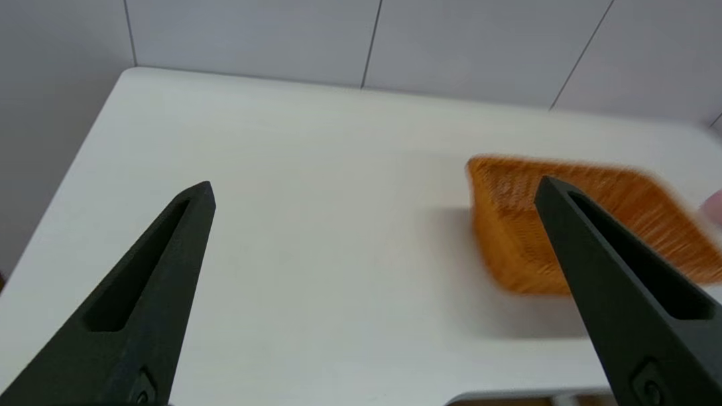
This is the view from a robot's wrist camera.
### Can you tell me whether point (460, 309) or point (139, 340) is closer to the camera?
point (139, 340)

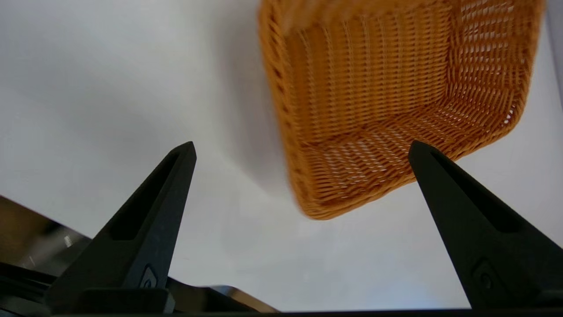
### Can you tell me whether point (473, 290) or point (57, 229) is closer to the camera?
point (473, 290)

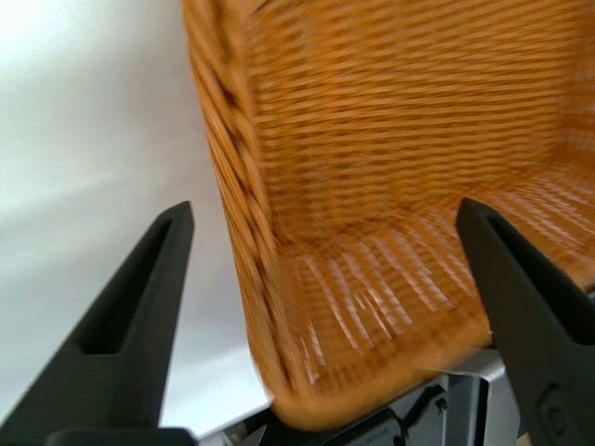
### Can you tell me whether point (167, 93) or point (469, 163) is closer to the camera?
point (167, 93)

